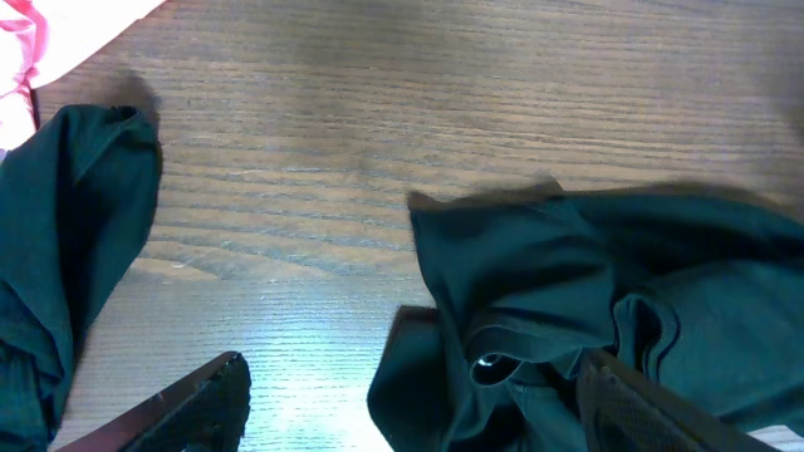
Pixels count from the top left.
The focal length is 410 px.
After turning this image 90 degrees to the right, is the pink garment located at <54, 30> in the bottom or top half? top
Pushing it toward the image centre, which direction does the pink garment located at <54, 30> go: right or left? right
